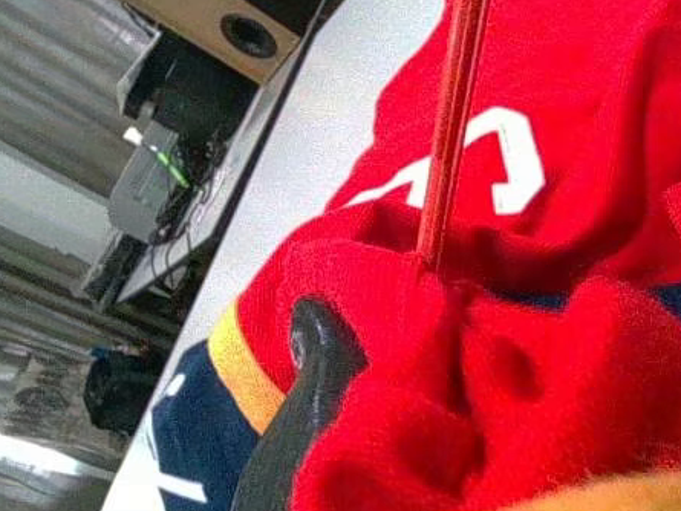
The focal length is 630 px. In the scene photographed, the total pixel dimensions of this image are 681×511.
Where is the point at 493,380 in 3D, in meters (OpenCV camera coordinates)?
(0.018, 0.014, 0.071)

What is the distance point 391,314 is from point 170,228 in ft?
4.866

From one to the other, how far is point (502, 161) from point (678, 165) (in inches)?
2.14

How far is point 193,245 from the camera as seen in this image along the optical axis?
104.6cm

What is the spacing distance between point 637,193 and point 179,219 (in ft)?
4.580

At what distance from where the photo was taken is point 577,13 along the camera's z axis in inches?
9.72

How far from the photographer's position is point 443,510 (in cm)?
7.0

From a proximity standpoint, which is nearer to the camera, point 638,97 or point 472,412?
point 472,412

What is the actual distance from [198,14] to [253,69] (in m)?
0.145

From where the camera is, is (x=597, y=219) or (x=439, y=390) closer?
(x=439, y=390)

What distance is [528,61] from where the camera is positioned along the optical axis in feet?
0.815

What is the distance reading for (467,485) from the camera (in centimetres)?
7.0

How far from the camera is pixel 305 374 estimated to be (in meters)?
0.087

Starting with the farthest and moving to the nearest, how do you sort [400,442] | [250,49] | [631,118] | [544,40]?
[250,49] → [544,40] → [631,118] → [400,442]

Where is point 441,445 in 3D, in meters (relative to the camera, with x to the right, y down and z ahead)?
(0.011, 0.022, 0.069)

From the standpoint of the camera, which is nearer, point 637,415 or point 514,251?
point 637,415

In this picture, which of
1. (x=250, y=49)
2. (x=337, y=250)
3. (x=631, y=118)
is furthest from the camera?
(x=250, y=49)

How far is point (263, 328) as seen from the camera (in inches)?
6.22

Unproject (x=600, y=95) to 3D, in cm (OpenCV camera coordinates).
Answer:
(8.1, -5.0, 18.9)

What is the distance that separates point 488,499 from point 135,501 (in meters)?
0.576

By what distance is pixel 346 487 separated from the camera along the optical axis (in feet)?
0.220

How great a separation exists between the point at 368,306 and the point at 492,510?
37 millimetres

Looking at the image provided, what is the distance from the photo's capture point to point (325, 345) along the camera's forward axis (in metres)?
0.089
